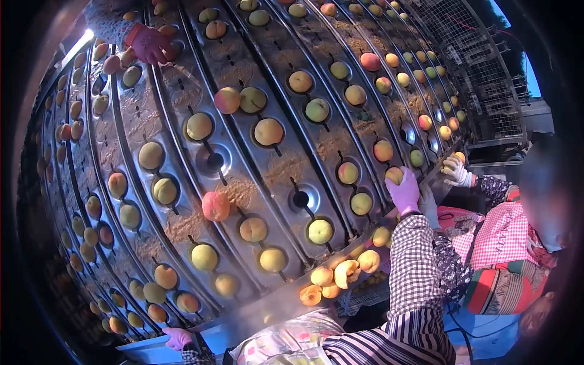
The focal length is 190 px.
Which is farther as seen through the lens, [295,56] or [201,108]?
[295,56]

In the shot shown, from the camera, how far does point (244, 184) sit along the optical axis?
1.363 feet

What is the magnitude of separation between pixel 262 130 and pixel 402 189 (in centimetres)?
38.5

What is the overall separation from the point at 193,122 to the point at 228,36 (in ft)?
0.914

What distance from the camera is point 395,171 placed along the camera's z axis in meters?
0.497

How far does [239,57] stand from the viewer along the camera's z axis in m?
0.401

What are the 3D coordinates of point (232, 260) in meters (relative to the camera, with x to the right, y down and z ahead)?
(-0.154, 0.195, 0.406)

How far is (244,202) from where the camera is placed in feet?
1.357

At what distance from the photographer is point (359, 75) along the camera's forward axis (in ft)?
1.629

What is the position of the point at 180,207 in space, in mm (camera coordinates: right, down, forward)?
(-268, 64, 367)

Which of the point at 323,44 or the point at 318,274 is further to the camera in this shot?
the point at 323,44

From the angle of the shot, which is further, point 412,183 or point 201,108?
point 412,183

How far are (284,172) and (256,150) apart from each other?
8.2 cm

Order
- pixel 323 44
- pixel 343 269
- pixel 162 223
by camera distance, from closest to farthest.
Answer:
1. pixel 162 223
2. pixel 343 269
3. pixel 323 44

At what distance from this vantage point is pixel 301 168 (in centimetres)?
45.1

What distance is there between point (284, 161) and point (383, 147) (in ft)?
0.945

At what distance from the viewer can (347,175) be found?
0.461m

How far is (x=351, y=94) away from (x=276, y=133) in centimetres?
24.7

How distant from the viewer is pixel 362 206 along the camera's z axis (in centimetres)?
46.9

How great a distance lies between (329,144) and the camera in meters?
0.466

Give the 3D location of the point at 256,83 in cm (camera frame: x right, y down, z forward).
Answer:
(-10.1, -24.2, 42.0)

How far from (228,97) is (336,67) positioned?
0.325 meters

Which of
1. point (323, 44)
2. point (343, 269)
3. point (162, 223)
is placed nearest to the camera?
point (162, 223)
